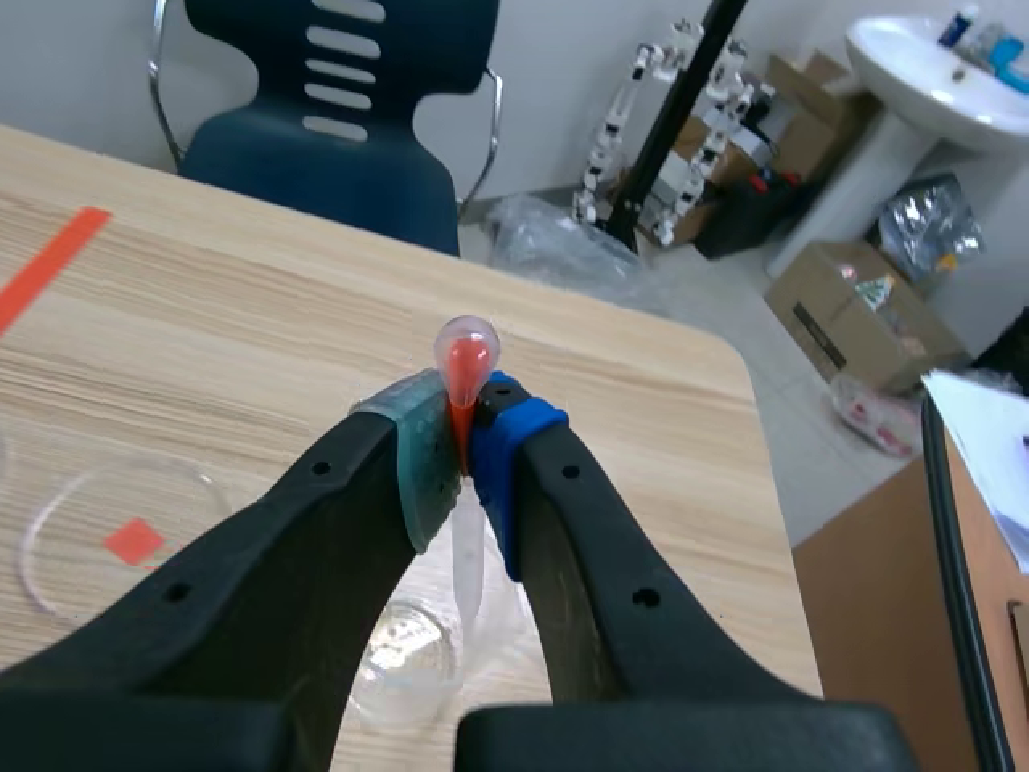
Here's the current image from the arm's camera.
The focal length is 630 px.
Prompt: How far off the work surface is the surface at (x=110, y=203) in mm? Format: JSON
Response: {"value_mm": 0}

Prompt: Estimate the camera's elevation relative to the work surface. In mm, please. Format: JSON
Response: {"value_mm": 343}

